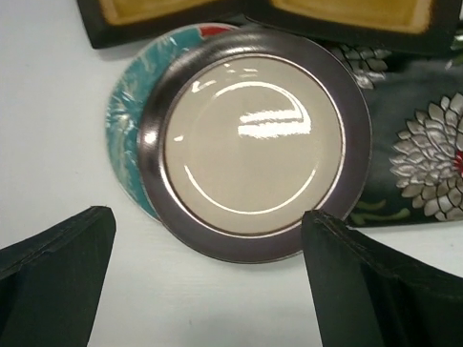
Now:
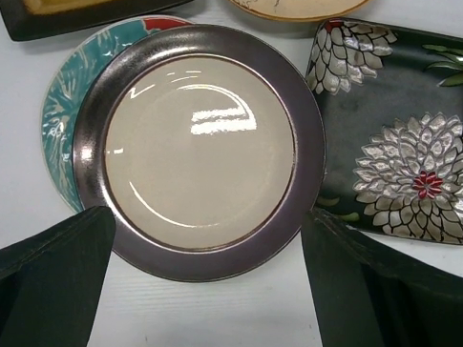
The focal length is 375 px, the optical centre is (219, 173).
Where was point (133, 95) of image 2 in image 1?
[194, 91]
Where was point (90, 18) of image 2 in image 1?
[157, 26]
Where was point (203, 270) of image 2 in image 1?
[253, 252]
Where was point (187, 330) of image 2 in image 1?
[234, 316]
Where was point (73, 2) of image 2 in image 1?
[143, 12]
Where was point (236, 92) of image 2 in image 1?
[287, 89]
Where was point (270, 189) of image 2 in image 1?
[318, 179]
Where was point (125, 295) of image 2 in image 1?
[177, 279]
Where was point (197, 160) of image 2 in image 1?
[249, 152]
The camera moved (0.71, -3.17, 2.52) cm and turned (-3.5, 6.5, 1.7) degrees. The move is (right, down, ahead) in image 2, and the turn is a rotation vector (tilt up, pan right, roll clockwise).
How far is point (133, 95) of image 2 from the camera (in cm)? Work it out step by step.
Match in image 1: (194, 91)
Lens distortion: small
Corrected for the turn = (194, 91) rotated by (3.5, -6.5, -1.7) degrees = (147, 67)
Shift in y = 67 - 95 = -28 px
Pixels from centre = 67 - 173 = -106 px
Depth = (focal length × move down - pixels from centre × move ahead) / shift = (375 × (-3.17) - (-106) × 2.52) / (-28) = (-1188.75 - (-267.12)) / (-28) = -921.63 / (-28) = 32.9 cm
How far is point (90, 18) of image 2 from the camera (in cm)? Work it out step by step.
Match in image 1: (157, 26)
Lens distortion: small
Corrected for the turn = (157, 26) rotated by (3.5, -6.5, -1.7) degrees = (105, -3)
Shift in y = -3 - 18 = -21 px
Pixels from centre = -3 - 173 = -176 px
Depth = (focal length × move down - pixels from centre × move ahead) / shift = (375 × (-3.17) - (-176) × 2.52) / (-21) = (-1188.75 - (-443.52)) / (-21) = -745.23 / (-21) = 35.5 cm
